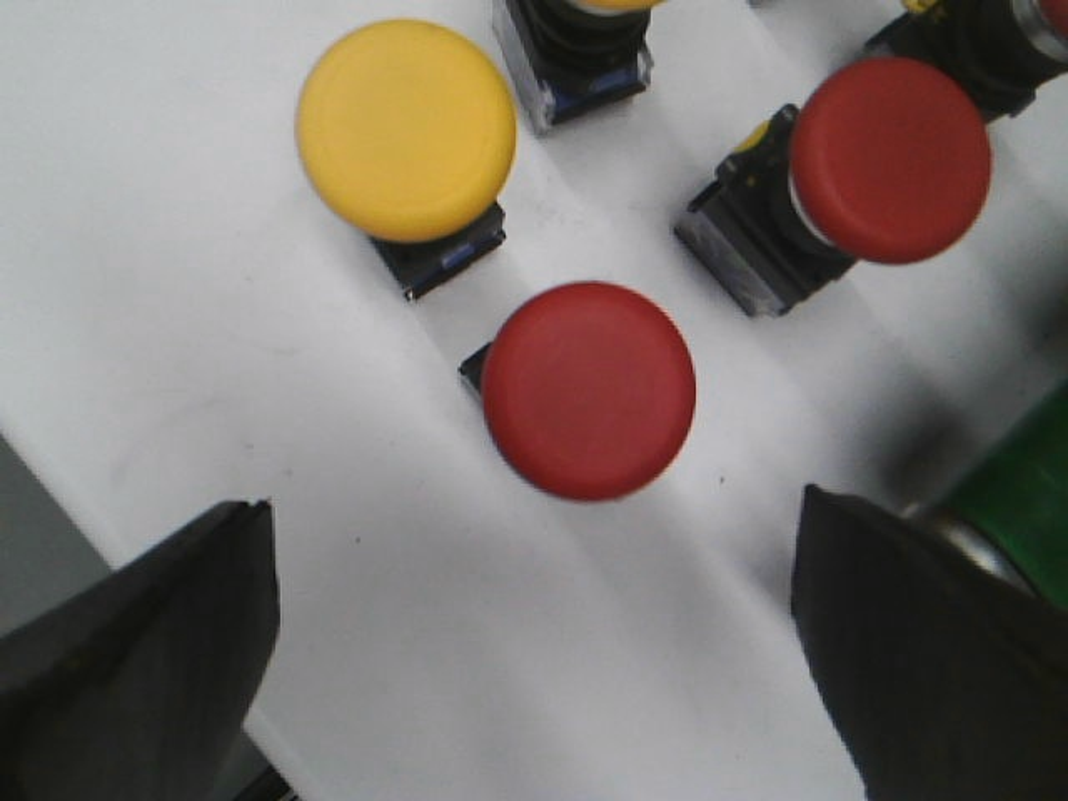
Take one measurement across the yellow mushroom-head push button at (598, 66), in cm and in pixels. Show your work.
Physical size: about 3.7 cm
Edge pixels: (509, 66), (651, 66)
Apparent size = 651 - 509 = 142 px
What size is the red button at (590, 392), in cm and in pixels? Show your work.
Physical size: about 3.8 cm
Edge pixels: (541, 294), (638, 488)
Apparent size = sqrt((638 - 541)^2 + (488 - 294)^2) = 217 px
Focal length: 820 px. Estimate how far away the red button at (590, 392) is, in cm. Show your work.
Distance = focal length * physical size / apparent size = 820 * 3.8 / 217 = 14.4 cm
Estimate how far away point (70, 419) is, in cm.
20.6
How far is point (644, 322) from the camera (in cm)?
14.6
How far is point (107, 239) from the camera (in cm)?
21.0
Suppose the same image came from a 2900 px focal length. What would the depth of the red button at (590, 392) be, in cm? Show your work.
Distance = focal length * physical size / apparent size = 2900 * 3.8 / 217 = 50.8 cm
